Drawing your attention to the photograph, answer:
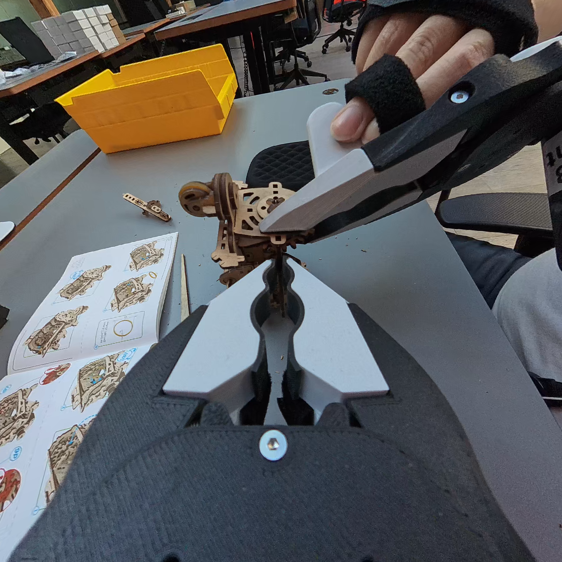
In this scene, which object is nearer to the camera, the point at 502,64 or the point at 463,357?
the point at 502,64

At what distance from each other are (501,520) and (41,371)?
0.981 ft

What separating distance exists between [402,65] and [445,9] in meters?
0.031

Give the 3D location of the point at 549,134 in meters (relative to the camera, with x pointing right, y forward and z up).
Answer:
(0.148, 0.130, 0.081)

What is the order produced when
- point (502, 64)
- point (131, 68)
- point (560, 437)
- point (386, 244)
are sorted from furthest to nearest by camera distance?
point (131, 68), point (386, 244), point (560, 437), point (502, 64)

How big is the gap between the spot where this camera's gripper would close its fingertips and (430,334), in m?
0.128

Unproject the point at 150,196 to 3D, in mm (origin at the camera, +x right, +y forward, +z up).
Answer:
(-206, 371, 133)

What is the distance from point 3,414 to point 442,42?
14.12 inches

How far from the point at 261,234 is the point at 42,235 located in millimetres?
406

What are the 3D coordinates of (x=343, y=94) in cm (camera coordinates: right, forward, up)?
(13.2, 50.0, 39.6)

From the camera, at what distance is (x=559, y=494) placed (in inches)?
4.70

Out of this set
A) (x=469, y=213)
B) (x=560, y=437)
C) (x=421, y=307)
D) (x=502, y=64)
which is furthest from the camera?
(x=469, y=213)

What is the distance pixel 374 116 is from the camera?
113 mm

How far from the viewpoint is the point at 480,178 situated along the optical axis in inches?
53.44

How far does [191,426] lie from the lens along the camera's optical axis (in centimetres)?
5.9

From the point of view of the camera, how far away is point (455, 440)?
54 millimetres

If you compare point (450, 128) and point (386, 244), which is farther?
point (386, 244)

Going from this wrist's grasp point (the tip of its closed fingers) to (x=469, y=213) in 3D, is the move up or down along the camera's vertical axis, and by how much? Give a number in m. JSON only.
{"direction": "up", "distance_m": 0.100}

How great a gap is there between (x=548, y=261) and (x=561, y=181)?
0.592 feet

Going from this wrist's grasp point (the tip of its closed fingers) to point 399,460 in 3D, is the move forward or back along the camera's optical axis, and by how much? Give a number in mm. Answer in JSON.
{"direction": "back", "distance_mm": 105}

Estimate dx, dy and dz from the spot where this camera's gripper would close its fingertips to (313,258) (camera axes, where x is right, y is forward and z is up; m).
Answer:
(0.034, 0.088, 0.009)

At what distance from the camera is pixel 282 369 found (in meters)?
0.178

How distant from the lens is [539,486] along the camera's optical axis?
0.122 metres

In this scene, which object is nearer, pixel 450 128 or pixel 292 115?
pixel 450 128

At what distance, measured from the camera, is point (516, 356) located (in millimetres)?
159

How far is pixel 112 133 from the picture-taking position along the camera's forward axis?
0.472 metres

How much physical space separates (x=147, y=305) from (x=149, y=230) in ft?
0.446
